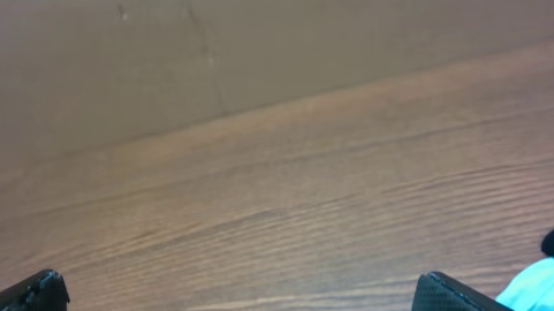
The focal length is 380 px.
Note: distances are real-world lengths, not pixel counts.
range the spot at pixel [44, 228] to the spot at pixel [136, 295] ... 24.2 centimetres
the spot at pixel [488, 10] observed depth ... 59.1 centimetres
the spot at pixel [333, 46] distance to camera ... 60.8 centimetres
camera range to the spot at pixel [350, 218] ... 43.0 centimetres
